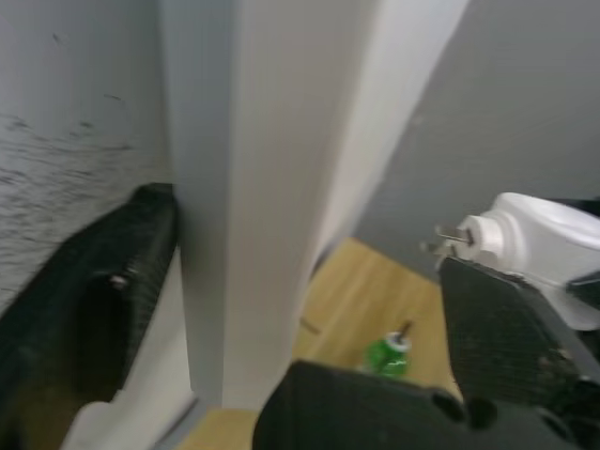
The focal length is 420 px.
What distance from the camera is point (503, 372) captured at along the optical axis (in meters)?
0.08

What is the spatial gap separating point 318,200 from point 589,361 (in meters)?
0.05

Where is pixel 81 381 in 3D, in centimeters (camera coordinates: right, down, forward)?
(-3.5, 2.5, 6.6)

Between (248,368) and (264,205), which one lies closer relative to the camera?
(264,205)

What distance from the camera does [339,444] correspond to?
0.05 metres

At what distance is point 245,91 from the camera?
69 mm

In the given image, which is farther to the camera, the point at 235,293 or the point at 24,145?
the point at 235,293

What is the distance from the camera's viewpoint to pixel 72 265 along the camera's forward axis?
0.210ft

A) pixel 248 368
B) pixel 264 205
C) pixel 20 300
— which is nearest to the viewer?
pixel 20 300

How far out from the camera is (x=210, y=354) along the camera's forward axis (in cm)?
12.3

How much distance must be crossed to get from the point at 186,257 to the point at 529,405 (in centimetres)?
7.4

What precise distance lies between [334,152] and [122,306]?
4.4cm

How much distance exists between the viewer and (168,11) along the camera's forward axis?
64 millimetres

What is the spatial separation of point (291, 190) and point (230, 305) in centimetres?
4.0

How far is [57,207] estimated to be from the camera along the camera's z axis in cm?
8.9

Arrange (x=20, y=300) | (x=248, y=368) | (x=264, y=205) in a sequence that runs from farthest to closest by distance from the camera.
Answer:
(x=248, y=368), (x=264, y=205), (x=20, y=300)

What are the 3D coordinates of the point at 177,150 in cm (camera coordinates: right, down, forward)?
(-2.4, -1.4, 8.1)

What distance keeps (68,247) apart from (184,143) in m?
0.03

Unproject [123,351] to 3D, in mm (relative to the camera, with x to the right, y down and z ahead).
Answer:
(-29, 21, 70)

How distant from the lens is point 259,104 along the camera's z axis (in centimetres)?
7.1

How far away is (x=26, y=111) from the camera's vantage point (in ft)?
0.23

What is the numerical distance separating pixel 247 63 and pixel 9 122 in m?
0.04
